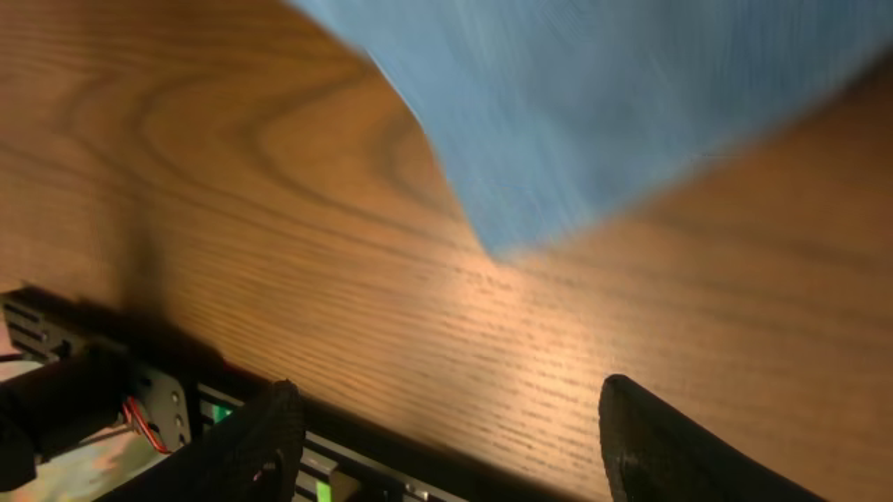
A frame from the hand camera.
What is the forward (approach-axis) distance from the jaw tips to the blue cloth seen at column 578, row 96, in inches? ~4.4 in
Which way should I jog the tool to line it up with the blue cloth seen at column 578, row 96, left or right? right
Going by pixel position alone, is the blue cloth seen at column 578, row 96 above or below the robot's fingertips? above
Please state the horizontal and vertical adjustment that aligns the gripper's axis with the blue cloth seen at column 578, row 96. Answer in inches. right 2.1 in, up 2.1 in
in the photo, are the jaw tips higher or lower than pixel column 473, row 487 higher
